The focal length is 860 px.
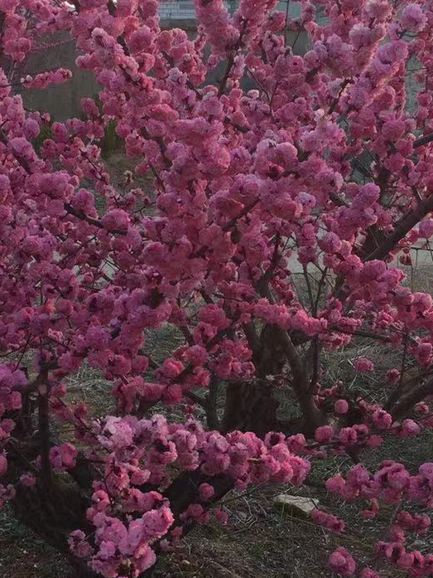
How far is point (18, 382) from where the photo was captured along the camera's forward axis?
2.10 m

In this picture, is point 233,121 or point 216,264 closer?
point 216,264

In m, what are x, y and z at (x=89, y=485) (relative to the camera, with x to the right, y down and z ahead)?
(-0.39, 0.60, 2.60)

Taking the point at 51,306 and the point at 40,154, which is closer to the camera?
the point at 51,306

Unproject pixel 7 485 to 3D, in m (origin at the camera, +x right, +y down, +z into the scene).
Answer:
(-0.61, 0.57, 2.45)

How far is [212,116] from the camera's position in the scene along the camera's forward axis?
6.33 ft

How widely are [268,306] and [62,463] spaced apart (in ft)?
2.23

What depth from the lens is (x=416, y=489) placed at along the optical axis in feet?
6.85

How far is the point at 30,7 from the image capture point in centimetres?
309

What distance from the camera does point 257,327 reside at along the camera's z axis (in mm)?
3892

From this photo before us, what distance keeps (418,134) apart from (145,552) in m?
2.93

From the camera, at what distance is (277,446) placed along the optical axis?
6.66 feet

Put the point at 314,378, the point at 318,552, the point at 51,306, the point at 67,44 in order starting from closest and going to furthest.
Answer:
the point at 51,306
the point at 314,378
the point at 318,552
the point at 67,44

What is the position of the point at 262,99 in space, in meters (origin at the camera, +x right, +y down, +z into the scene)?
(0.15, -0.62, 2.83)

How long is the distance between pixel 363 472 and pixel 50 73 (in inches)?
96.6

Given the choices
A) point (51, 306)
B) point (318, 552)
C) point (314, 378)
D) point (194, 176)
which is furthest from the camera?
point (318, 552)

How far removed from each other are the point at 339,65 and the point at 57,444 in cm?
144

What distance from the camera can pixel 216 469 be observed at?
1985 millimetres

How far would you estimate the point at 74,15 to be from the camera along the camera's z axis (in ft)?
7.37

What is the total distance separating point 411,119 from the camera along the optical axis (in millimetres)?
2826

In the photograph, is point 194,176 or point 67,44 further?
point 67,44

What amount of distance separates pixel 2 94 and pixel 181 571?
1835 mm

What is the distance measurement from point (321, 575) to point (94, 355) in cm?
174
